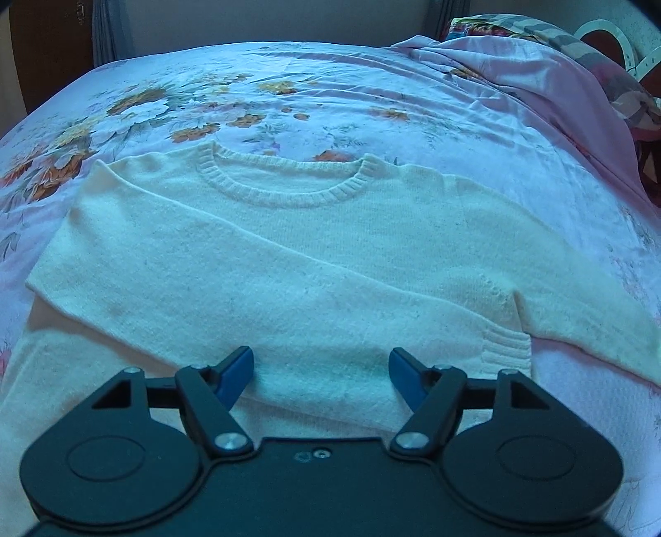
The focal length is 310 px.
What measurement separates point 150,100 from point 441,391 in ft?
1.916

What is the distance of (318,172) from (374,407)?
211 millimetres

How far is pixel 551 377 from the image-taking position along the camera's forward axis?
0.163 m

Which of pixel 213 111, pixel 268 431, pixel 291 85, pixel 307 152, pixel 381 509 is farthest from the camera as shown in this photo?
pixel 291 85

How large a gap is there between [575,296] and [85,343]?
1.258 feet

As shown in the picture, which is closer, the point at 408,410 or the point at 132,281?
the point at 408,410

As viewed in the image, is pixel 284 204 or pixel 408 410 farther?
pixel 284 204

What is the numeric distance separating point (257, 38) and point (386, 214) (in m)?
1.676

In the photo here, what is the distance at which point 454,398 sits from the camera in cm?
7.8

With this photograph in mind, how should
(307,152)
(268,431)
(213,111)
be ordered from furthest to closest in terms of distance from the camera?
(213,111) > (307,152) > (268,431)

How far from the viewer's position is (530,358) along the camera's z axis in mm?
166

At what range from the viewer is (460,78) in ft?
1.881

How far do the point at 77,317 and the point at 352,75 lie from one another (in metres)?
0.604

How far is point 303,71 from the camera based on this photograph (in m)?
0.511

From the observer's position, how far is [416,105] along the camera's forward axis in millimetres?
426

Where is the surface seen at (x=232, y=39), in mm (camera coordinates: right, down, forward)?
(-497, -1321, 1252)

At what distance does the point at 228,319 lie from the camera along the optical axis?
0.551ft

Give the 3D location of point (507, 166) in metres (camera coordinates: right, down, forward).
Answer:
(0.245, -0.151, 0.334)

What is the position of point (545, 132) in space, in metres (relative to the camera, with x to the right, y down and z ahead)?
(0.467, -0.309, 0.460)

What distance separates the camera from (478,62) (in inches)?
21.35

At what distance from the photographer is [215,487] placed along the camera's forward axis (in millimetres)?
46

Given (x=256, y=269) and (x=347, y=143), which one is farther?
(x=347, y=143)

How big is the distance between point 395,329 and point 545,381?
0.387ft
